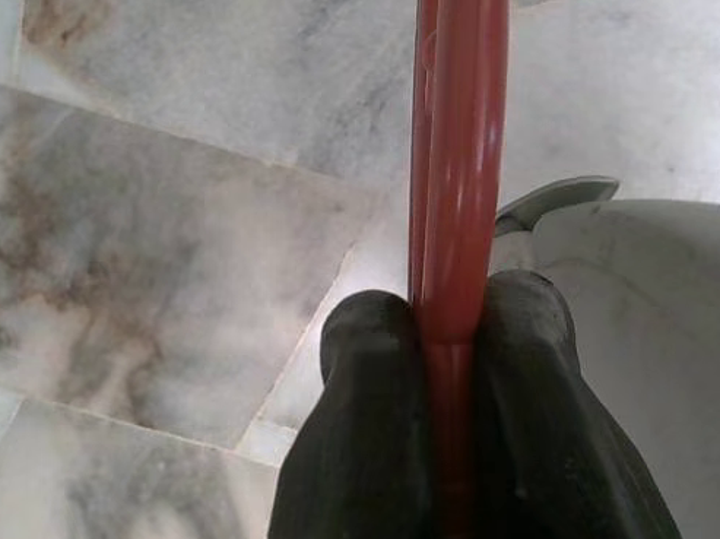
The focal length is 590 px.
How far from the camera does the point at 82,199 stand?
25.07 inches

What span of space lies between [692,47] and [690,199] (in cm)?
14.4

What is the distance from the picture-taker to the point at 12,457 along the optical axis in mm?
690

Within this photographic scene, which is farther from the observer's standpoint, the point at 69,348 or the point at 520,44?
the point at 69,348

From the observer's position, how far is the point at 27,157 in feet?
2.083

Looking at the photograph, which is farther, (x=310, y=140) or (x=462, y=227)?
(x=310, y=140)

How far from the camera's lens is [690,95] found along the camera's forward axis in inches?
21.78

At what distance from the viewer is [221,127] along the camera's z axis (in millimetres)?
611

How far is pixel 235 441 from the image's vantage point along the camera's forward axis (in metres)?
0.669

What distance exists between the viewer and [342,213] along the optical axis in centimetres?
61.3

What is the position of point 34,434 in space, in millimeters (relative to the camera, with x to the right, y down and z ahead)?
(-373, 190, 684)

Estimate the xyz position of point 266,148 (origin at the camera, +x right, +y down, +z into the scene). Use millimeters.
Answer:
(-95, -123, 609)

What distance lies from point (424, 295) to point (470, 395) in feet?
0.046

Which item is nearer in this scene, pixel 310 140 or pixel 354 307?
pixel 354 307

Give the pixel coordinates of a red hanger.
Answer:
[460, 124]

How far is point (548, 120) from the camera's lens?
0.564 meters

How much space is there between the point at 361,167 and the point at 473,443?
1.791ft

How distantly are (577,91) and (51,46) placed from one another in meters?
0.525
